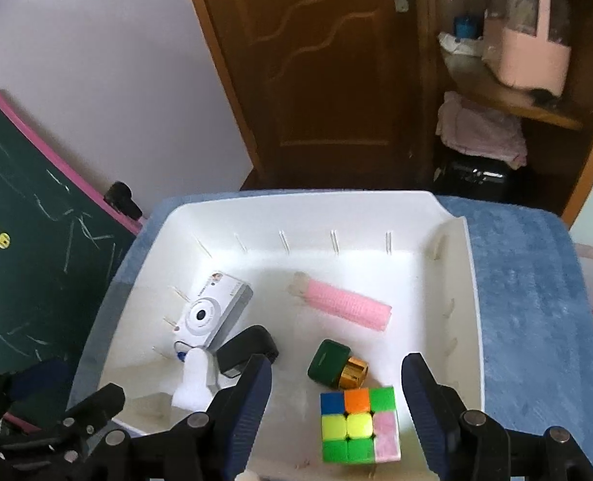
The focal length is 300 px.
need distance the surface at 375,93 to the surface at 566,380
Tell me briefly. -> Roughly 114 centimeters in a straight line.
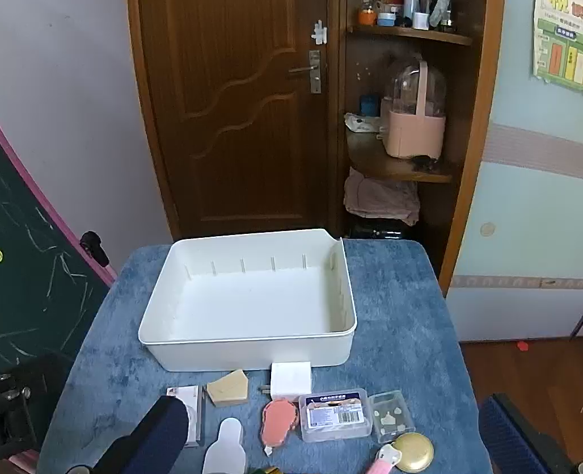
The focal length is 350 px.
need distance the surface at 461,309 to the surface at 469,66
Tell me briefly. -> Roughly 82 centimeters in a straight line.
